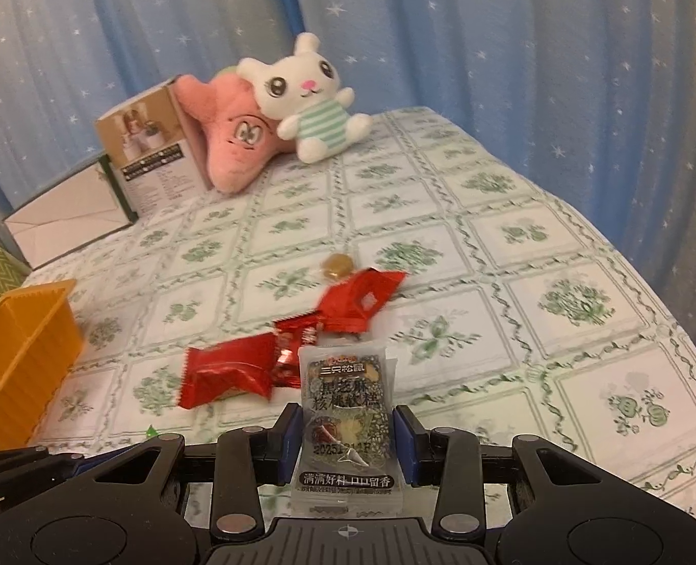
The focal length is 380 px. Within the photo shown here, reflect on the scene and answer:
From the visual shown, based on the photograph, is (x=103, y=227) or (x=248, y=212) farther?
(x=103, y=227)

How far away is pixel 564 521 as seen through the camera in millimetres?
48

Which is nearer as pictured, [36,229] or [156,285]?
[156,285]

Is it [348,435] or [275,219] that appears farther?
[275,219]

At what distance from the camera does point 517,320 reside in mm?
228

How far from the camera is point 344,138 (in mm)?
502

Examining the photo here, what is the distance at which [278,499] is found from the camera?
17.0 centimetres

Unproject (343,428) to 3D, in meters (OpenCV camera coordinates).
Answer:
(-0.002, 0.052, 0.130)

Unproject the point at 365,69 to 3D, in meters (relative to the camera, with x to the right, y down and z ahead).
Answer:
(0.032, -0.391, 0.617)

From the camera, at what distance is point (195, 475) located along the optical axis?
8.2 cm

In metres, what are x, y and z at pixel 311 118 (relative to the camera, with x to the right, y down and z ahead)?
(-0.048, -0.220, 0.474)

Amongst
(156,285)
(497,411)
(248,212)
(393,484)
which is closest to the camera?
(393,484)

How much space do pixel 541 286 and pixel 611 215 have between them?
0.74 meters

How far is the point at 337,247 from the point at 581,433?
0.24 m

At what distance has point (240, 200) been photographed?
474mm

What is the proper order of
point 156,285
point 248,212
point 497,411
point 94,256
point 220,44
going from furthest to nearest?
point 220,44
point 94,256
point 248,212
point 156,285
point 497,411

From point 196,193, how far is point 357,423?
51.5 centimetres

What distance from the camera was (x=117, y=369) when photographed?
11.18 inches

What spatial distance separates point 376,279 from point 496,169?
0.22m

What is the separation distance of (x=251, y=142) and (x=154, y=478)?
513mm

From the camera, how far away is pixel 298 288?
0.31 metres

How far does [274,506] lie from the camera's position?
168mm

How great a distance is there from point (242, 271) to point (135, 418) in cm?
16.2
